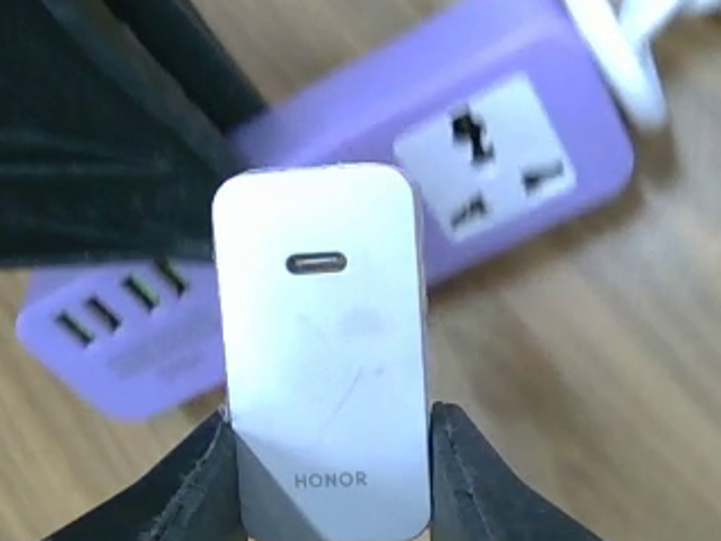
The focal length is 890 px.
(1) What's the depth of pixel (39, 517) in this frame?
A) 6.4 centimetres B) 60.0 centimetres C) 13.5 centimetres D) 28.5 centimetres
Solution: D
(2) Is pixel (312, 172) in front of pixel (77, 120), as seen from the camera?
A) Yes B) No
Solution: A
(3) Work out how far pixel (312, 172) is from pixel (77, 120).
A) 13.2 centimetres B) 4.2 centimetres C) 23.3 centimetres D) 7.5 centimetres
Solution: D
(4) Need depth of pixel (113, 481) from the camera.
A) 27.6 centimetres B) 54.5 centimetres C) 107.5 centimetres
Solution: A
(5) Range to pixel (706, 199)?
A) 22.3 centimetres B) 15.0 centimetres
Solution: A
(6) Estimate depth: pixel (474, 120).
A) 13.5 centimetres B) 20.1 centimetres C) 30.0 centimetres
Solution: B
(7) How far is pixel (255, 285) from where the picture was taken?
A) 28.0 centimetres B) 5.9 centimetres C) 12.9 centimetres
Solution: C
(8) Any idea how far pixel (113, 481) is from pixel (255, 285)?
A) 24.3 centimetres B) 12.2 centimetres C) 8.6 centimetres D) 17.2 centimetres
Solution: D
